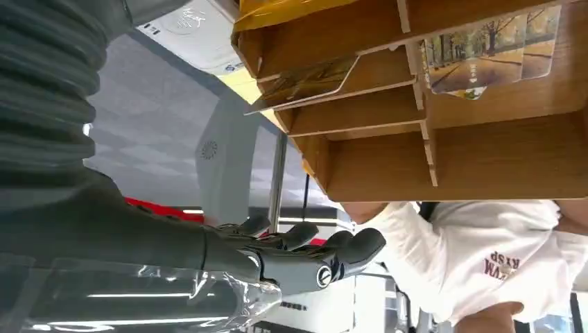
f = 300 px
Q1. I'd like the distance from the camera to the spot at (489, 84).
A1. 20.9 cm

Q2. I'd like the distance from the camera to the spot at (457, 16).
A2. 14.5 cm

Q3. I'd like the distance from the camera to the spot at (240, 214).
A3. 138.5 cm

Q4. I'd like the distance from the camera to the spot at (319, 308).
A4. 525.2 cm

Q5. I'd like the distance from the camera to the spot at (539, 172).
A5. 21.1 cm

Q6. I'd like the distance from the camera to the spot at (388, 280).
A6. 564.6 cm

